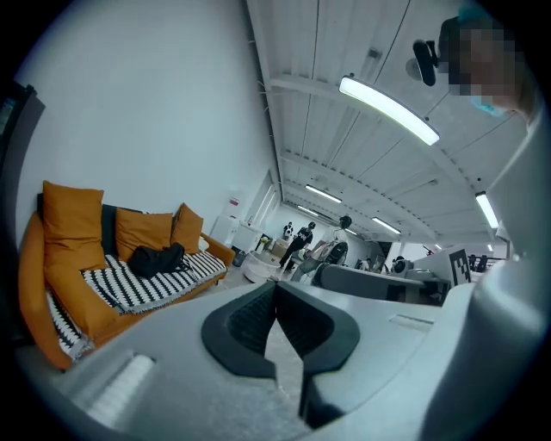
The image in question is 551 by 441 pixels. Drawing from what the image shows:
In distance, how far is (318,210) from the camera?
5359 millimetres

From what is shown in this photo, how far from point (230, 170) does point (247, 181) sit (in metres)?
0.702

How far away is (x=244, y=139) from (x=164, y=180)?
1.332 metres

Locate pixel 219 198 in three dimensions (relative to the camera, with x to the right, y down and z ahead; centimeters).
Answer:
(-85.8, -32.6, 189.2)

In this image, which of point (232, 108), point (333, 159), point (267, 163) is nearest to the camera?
point (232, 108)

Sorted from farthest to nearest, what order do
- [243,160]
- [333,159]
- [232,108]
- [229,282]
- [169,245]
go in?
[333,159] > [243,160] > [229,282] > [232,108] > [169,245]

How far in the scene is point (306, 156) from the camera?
2.940 meters

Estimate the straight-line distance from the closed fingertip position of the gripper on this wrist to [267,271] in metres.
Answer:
2.195

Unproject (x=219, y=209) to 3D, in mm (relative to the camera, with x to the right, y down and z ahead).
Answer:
(-907, -162, 2009)

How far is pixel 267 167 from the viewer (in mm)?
3186

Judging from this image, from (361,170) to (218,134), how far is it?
278.3cm

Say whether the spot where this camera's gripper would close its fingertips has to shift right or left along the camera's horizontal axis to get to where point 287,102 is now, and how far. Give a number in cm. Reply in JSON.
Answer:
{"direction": "right", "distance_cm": 19.9}

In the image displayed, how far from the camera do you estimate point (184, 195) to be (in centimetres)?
124.4

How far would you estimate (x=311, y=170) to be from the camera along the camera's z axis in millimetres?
3436

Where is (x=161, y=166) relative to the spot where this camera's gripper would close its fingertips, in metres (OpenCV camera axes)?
(-0.972, -0.505, 0.741)

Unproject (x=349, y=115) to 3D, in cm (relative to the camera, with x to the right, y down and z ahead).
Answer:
(105.9, -148.9, 141.6)

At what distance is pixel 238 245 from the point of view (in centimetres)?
288.7

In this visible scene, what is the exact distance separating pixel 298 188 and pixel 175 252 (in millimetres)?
4486

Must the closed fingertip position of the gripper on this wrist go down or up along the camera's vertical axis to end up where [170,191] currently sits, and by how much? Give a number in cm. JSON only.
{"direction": "up", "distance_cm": 32.5}

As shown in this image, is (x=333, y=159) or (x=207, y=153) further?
(x=333, y=159)

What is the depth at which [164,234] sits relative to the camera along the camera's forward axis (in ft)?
3.031

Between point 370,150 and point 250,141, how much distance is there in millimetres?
2061

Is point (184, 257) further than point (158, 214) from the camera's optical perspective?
Yes

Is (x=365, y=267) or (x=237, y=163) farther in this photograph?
(x=365, y=267)

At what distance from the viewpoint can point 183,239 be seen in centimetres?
118.1

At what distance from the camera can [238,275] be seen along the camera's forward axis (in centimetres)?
213.4

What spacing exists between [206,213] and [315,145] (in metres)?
2.418
